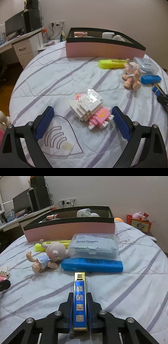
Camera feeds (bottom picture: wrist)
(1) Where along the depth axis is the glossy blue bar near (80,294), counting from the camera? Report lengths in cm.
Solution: 10.6 centimetres.
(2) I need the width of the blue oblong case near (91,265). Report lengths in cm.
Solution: 2.3 centimetres.
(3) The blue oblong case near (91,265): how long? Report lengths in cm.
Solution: 10.1 centimetres.
